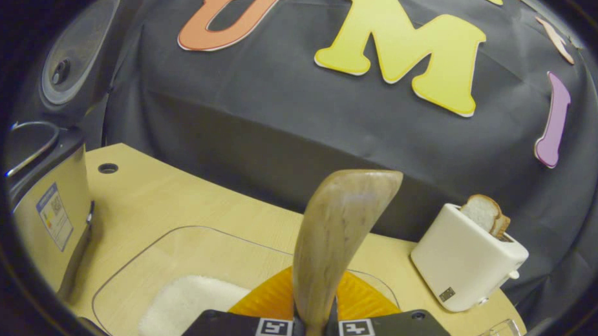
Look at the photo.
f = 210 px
<question>How far does the point at (245, 91) sit from the wooden spoon at (339, 227)? No need to be exact.</question>
<answer>45 centimetres</answer>
<question>How far do you reckon the point at (224, 154) is from the white toaster at (469, 260)? No need to be exact.</question>
<answer>56 centimetres</answer>
<question>Tell me the distance from the viewpoint to the point at (245, 91). No need to be exact.</question>
<answer>44 centimetres</answer>
<question>is the white toaster at (469, 260) behind the wooden spoon at (339, 227) depth-wise</question>
<answer>Yes</answer>
